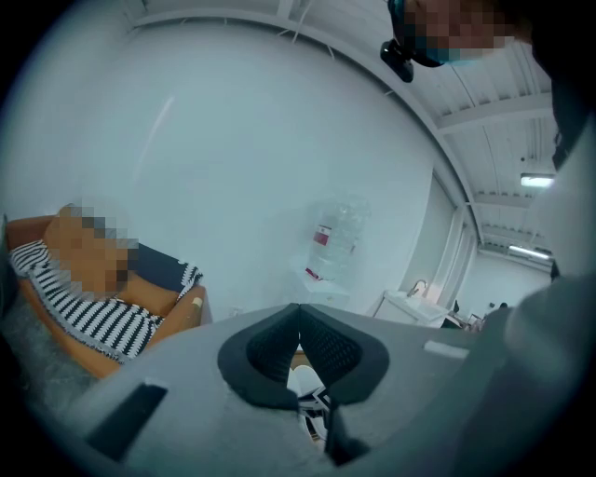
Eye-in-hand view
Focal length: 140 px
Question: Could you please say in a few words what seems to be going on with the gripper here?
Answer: Gripper held over light grey surface

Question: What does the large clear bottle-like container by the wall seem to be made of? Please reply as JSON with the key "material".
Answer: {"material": "plastic"}

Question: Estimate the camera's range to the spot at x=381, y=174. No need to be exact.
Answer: 105 cm.

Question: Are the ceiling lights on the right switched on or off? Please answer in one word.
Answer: On

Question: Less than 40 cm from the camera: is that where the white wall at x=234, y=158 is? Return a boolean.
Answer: False

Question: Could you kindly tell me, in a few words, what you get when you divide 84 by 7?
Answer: It is twelve

